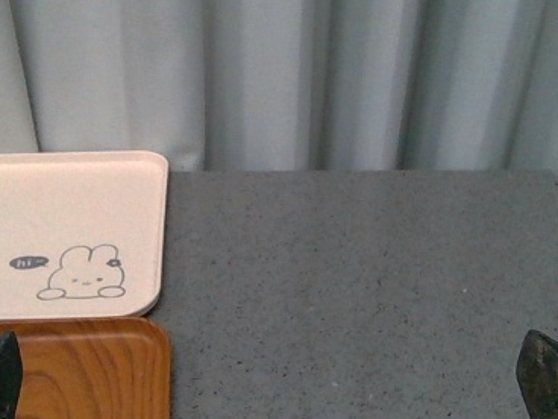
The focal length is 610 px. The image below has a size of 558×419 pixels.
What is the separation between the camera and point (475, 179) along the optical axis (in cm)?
65.4

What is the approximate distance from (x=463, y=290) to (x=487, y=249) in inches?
2.73

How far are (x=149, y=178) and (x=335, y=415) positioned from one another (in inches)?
13.18

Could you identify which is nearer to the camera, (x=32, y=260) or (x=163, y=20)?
(x=32, y=260)

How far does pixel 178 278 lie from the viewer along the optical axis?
0.48 m

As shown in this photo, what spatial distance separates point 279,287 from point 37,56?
33.6 centimetres

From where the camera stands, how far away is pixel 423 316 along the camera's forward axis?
1.518 feet

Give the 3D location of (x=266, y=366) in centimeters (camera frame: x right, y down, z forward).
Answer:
(-0.9, 10.6, 40.8)

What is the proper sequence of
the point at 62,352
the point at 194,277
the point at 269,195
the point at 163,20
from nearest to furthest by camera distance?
the point at 62,352 → the point at 194,277 → the point at 163,20 → the point at 269,195

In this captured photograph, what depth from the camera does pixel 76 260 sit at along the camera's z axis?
1.625 feet

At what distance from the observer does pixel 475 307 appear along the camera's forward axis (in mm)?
476

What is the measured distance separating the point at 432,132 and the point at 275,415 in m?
0.41

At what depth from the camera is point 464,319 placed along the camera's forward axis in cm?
46.3

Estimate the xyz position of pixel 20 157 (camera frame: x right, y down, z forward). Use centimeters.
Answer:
(-27.7, -5.6, 62.1)

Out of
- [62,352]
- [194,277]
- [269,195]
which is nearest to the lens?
[62,352]

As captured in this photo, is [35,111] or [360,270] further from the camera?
[35,111]

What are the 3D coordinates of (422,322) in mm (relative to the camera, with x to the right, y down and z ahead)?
(104, 83, 456)

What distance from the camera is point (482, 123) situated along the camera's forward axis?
2.163 feet

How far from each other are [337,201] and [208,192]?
0.13 metres

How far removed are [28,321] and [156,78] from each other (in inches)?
11.24

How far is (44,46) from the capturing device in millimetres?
571

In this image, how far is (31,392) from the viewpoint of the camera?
0.37m

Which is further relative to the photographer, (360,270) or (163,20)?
(163,20)
